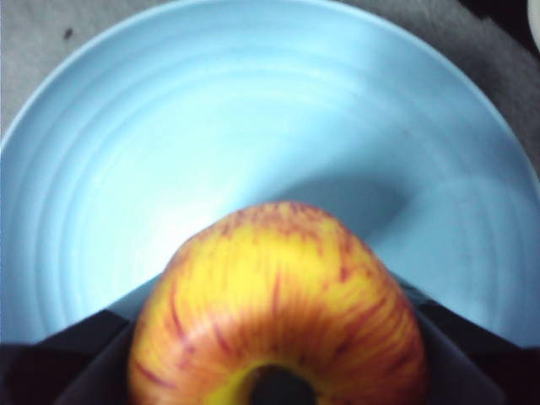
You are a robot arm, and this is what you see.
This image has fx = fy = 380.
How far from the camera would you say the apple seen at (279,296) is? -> 2.8 in
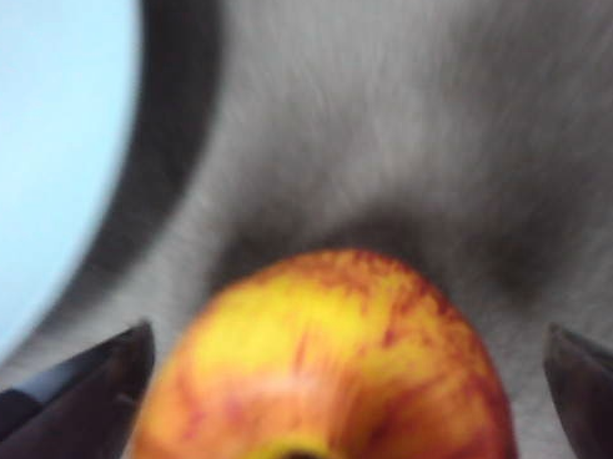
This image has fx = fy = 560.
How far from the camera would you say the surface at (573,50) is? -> 5.5 in
